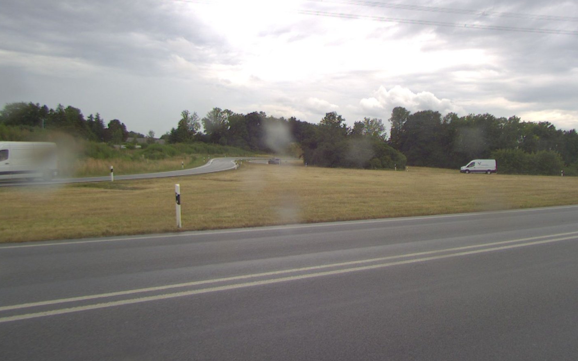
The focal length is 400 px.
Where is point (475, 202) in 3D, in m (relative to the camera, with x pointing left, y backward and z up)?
(-8.30, -17.77, -0.95)

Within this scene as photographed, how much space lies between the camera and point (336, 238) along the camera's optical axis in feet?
27.6

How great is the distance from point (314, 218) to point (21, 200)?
1043cm

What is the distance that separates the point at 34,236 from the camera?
8.17 m

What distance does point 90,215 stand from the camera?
11407 mm

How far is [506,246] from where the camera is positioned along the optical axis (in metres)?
7.89

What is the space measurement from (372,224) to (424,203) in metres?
7.13

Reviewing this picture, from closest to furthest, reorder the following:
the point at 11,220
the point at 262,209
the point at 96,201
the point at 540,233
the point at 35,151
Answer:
the point at 540,233 < the point at 11,220 < the point at 262,209 < the point at 96,201 < the point at 35,151

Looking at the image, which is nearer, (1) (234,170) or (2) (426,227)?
(2) (426,227)

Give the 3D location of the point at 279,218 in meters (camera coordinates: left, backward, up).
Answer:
(0.27, -11.38, -1.02)

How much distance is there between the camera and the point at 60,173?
2952cm

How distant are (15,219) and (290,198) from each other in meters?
9.65

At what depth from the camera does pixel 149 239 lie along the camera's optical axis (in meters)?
8.17

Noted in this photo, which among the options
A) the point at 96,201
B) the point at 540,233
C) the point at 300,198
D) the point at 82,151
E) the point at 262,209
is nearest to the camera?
the point at 540,233

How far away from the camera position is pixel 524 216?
41.3 feet

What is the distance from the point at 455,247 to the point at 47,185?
21.8 meters

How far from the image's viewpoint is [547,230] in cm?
983

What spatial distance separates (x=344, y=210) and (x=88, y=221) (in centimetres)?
785

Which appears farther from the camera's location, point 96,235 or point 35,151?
point 35,151

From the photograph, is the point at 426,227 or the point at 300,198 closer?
the point at 426,227

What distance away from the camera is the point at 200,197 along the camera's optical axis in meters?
17.1

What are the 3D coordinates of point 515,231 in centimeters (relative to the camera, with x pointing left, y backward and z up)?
(-555, -976, -120)

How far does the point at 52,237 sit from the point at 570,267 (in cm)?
936
